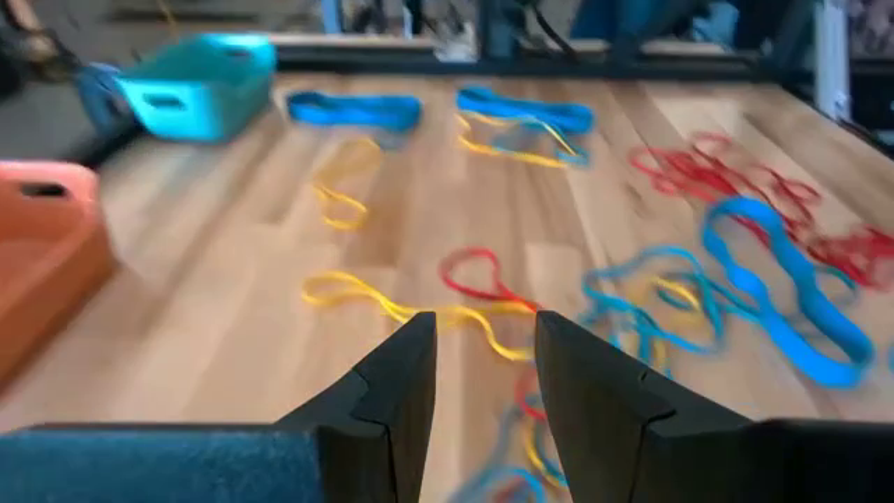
Input: How much farther forward along the gripper's pointing direction is the orange basket at <57, 259> than the fingertips? Answer in a sentence.
Output: In the gripper's forward direction, the gap from the tips to the orange basket at <57, 259> measures 131 mm.
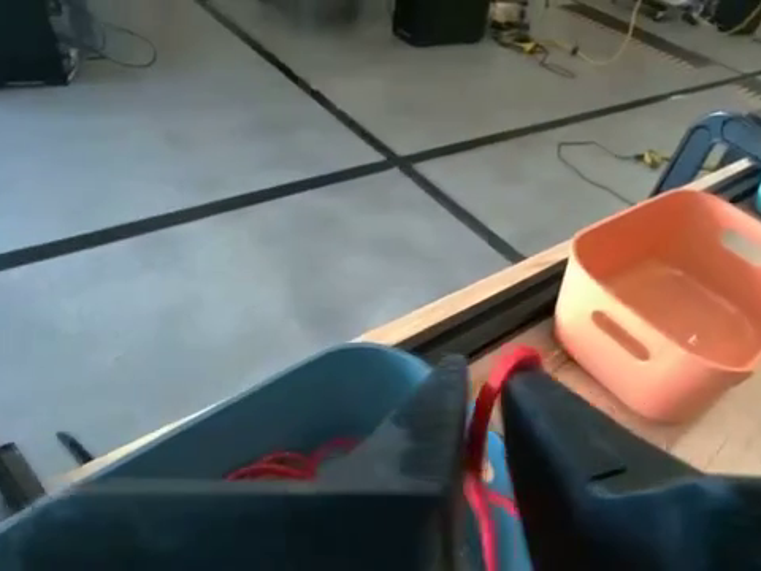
Input: How much farther forward along the gripper's pointing direction is the orange basket at <693, 284> than the fingertips? Answer in a sentence.
Output: In the gripper's forward direction, the gap from the tips to the orange basket at <693, 284> measures 234 mm.
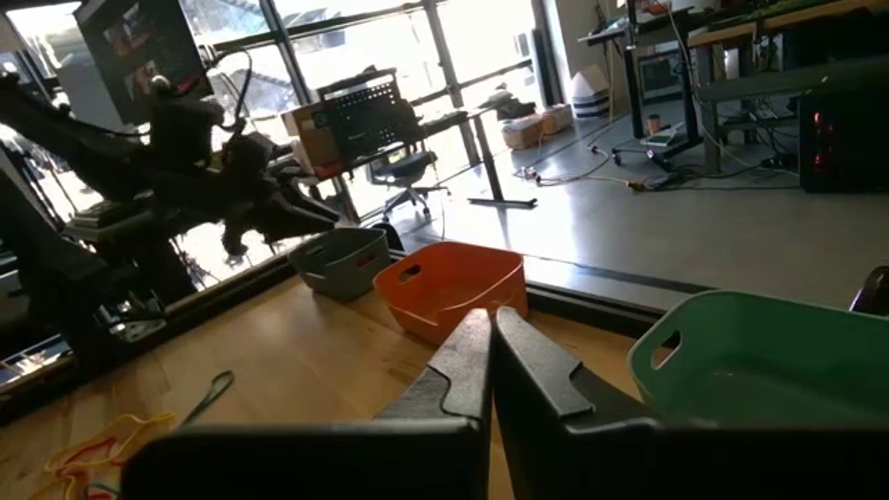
Input: How much farther forward along the gripper's pointing direction is the green basket at <775, 361> than the fingertips? Answer in a sentence.
Output: In the gripper's forward direction, the gap from the tips to the green basket at <775, 361> measures 136 mm.
